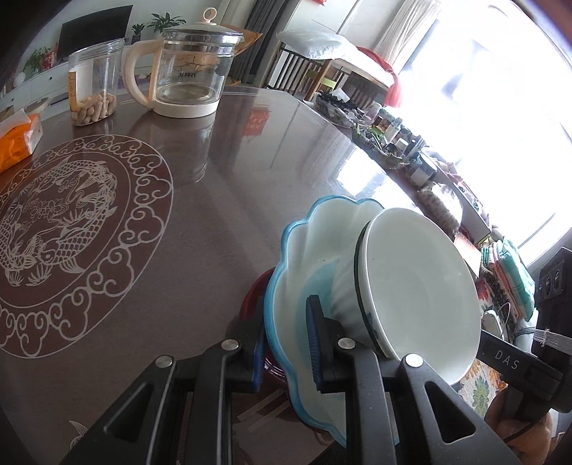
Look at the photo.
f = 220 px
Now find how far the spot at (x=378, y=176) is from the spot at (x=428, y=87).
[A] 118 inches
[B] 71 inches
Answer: [A]
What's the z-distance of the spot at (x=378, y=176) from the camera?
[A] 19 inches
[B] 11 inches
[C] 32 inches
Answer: [A]
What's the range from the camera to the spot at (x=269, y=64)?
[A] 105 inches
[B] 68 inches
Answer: [B]
